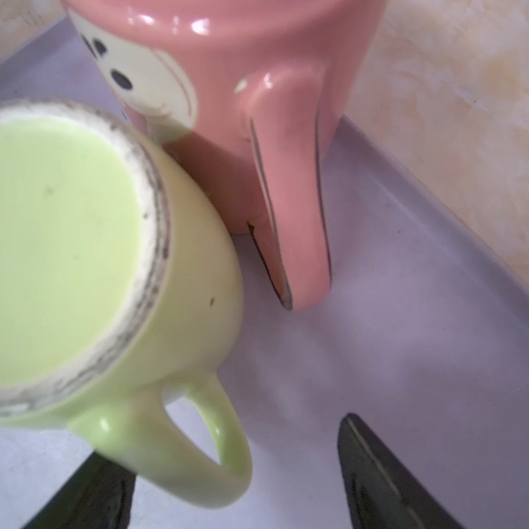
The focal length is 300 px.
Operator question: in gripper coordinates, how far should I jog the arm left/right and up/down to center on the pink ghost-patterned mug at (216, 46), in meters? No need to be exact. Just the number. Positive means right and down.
(-0.01, -0.10)
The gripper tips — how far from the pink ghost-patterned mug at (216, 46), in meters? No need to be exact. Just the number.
0.10
